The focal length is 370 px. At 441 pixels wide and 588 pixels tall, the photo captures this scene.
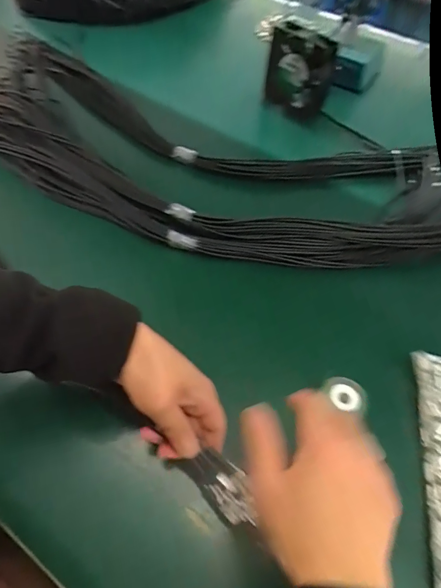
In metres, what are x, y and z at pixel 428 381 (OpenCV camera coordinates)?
(0.213, 0.089, 0.381)

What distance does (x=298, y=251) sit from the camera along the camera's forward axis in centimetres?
48.3

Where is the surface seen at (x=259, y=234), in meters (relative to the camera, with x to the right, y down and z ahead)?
(0.049, -0.075, 0.470)

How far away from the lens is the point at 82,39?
74.7 centimetres

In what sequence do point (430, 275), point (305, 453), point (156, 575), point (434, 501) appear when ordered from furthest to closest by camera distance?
point (430, 275)
point (156, 575)
point (434, 501)
point (305, 453)

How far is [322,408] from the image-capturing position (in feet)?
0.883

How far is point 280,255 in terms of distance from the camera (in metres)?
0.487

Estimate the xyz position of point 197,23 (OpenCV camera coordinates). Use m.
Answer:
(-0.054, -0.653, 0.898)

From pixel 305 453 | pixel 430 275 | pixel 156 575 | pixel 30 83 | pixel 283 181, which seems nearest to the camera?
pixel 305 453

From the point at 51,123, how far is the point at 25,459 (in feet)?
1.536

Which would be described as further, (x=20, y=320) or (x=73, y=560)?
(x=73, y=560)

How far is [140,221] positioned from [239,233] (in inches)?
5.38

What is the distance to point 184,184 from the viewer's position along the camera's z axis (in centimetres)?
59.7

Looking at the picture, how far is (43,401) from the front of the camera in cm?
42.8

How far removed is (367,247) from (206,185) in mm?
259

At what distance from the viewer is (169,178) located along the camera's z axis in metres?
0.605

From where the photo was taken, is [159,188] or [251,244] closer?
[251,244]

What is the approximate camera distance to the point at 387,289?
1.047m

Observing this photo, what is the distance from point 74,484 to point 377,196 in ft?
1.900

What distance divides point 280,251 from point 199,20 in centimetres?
75.1

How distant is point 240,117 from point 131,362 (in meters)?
0.976

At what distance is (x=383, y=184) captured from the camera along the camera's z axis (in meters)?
0.582
